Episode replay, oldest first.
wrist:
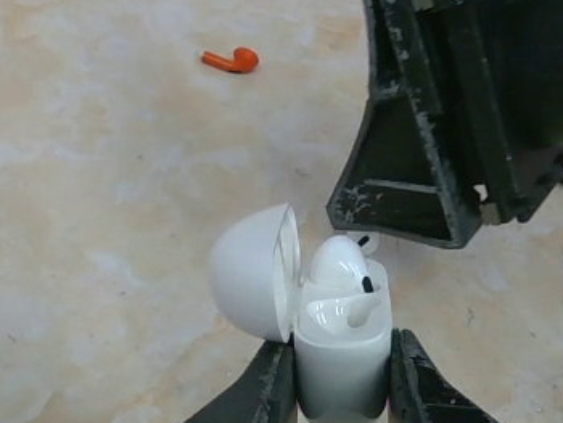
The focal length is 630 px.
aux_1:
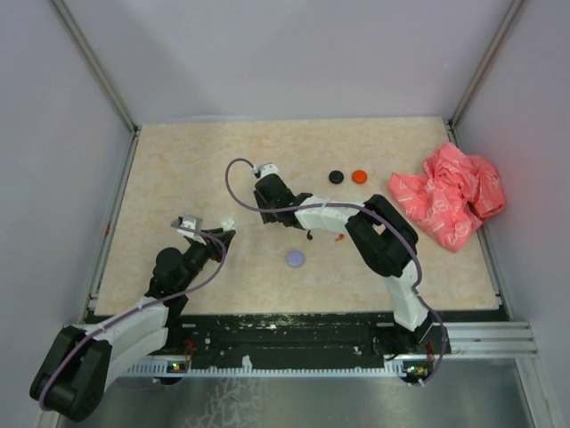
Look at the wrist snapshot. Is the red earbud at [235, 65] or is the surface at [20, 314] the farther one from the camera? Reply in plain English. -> The red earbud at [235, 65] is more distant.
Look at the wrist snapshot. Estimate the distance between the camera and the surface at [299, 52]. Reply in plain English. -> Roughly 40.8cm.
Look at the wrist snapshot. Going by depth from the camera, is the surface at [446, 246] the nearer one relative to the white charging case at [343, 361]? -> nope
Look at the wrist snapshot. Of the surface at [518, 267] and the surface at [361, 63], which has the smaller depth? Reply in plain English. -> Going with the surface at [518, 267].
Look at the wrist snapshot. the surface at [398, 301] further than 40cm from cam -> nope
